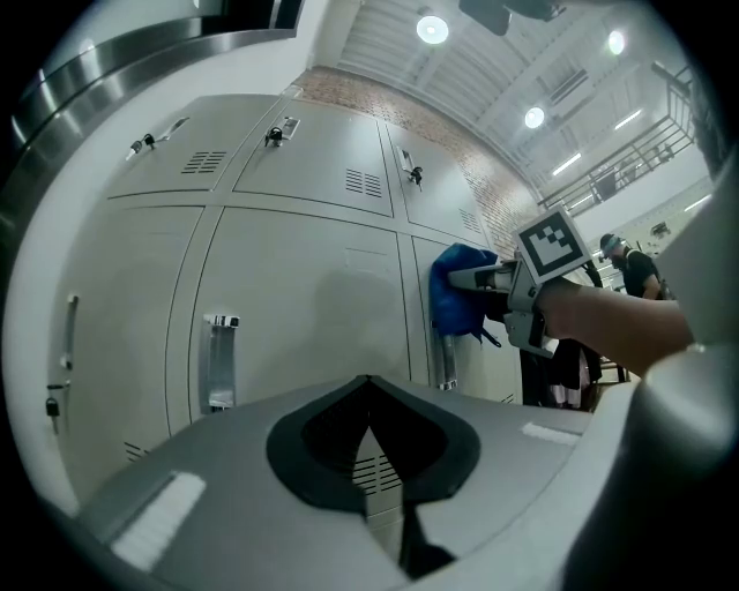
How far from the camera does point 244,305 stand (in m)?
0.170

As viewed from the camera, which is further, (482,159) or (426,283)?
(482,159)

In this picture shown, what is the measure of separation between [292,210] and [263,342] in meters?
0.180

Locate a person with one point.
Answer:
(628,268)

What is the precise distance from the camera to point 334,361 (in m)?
0.189

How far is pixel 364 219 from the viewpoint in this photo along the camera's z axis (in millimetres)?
265

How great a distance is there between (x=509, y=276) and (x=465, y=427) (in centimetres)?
19.2

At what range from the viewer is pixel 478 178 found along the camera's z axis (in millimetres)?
2009

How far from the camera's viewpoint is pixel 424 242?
11.79 inches

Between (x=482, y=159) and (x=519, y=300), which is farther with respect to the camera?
(x=482, y=159)

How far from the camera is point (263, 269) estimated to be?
189 millimetres

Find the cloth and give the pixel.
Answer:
[450, 308]

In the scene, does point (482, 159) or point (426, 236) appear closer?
point (426, 236)

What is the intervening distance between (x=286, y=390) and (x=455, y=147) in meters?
3.283

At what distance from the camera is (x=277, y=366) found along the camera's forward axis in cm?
16.6

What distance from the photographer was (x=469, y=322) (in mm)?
232

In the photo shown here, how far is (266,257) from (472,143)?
15.040 feet

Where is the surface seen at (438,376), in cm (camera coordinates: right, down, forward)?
(10.1, 12.3, 23.2)

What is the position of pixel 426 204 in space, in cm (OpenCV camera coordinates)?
(12.3, -19.1, 34.2)
